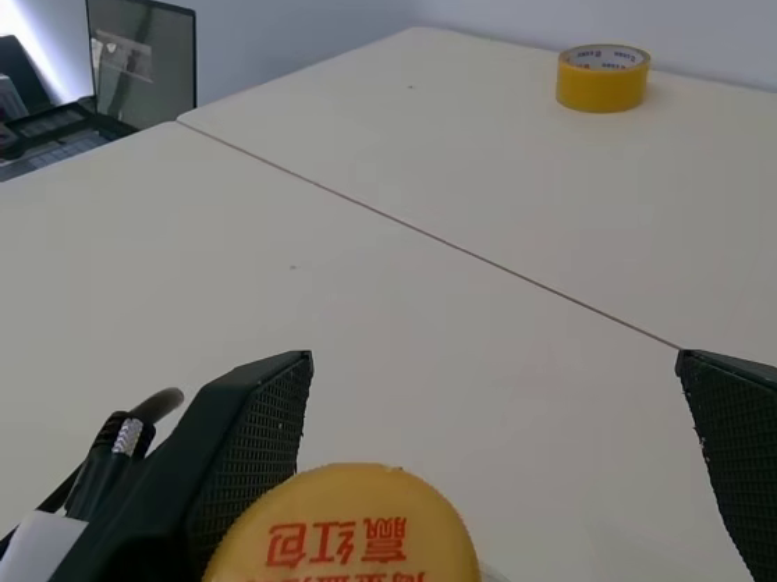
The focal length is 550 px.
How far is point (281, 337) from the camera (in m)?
0.311
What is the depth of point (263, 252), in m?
0.375
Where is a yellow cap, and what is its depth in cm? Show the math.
Pixel: (340, 567)
Endpoints: (213, 556), (476, 556)
Span in pixels = 476 − 213 = 263 px
True span ≈ 2.9 cm
Depth = focal length × true span / span in pixels = 550 × 2.9 / 263 = 6.1 cm
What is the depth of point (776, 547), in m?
0.073
